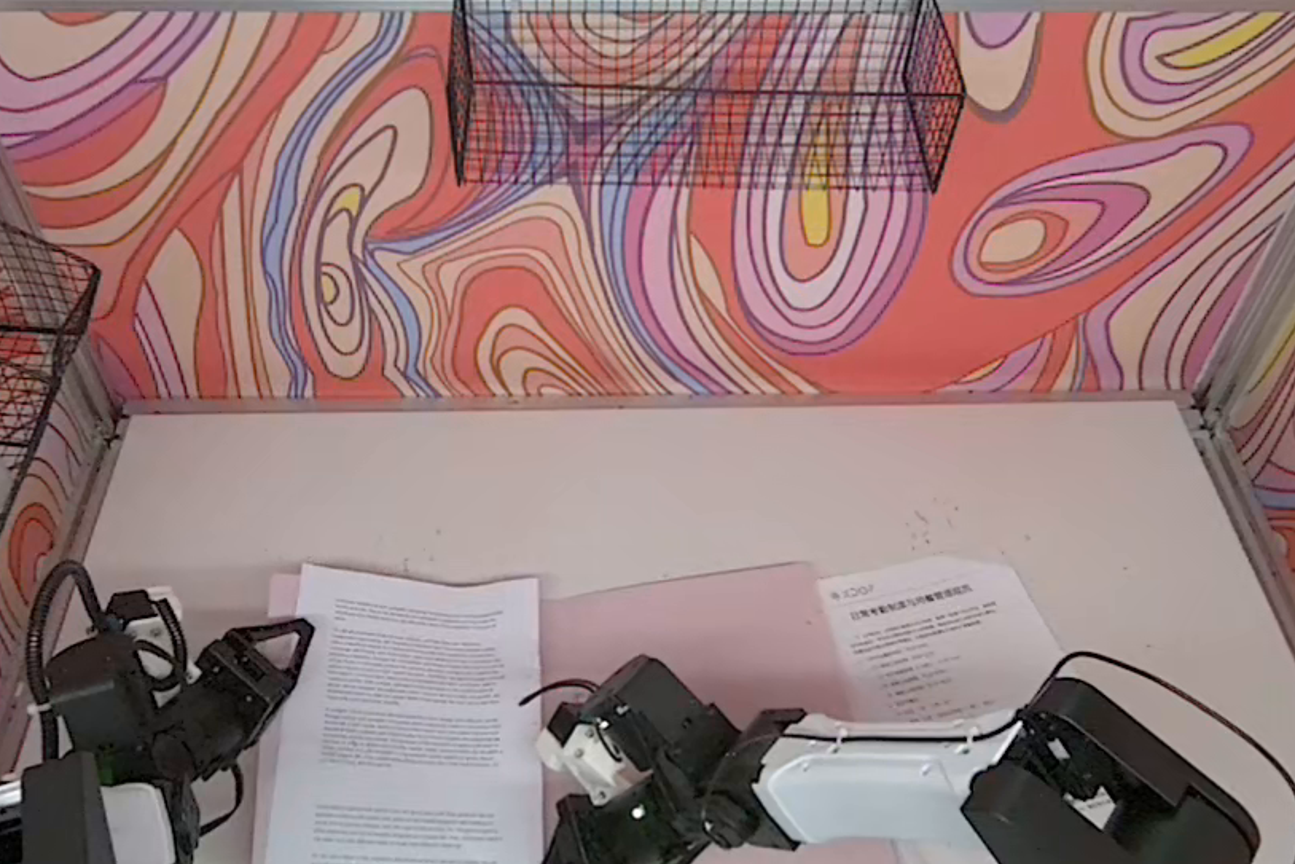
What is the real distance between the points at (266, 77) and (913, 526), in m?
0.718
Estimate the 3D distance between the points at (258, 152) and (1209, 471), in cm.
99.1
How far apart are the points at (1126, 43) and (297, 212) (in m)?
0.754
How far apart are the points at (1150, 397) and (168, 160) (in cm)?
104.1
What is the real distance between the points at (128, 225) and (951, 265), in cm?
79.9
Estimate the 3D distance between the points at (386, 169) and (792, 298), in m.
0.424
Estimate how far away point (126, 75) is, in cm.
99.8
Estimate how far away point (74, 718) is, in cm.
73.4
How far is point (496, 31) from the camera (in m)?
0.987
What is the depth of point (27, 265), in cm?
86.9
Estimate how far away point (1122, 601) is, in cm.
108.4
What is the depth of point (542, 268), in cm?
115.7
